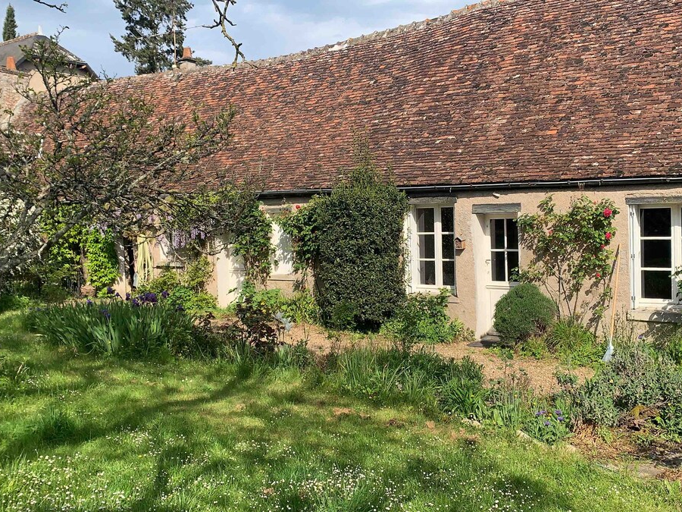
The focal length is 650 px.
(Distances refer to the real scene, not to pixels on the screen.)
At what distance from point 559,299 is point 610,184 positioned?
204cm

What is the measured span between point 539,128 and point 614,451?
6875mm

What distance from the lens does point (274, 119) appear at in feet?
49.9

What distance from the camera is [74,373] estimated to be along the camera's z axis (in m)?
7.52

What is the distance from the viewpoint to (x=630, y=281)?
9.89 meters

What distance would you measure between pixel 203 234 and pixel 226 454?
8787mm

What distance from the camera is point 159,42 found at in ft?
118

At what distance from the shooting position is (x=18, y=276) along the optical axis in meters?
14.3

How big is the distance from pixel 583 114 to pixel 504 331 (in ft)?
13.1

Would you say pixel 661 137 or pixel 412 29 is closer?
pixel 661 137

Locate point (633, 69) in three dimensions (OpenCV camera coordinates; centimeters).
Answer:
(509, -324, 1109)

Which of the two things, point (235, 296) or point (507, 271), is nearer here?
point (507, 271)

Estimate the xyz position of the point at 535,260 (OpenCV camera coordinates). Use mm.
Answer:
(3274, 76, 10802)

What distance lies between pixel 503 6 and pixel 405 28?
243 centimetres

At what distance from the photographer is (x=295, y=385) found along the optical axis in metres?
7.24

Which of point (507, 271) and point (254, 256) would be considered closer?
point (507, 271)

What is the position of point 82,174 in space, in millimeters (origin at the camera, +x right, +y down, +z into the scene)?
(-2444, -776, 6204)

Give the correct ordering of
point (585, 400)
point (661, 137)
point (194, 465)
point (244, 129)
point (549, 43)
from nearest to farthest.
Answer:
point (194, 465) < point (585, 400) < point (661, 137) < point (549, 43) < point (244, 129)

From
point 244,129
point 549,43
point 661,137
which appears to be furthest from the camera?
point 244,129

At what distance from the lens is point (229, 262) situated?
1452 centimetres

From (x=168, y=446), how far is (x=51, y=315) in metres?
5.42

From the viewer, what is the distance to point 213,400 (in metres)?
6.68

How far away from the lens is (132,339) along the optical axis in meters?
8.41
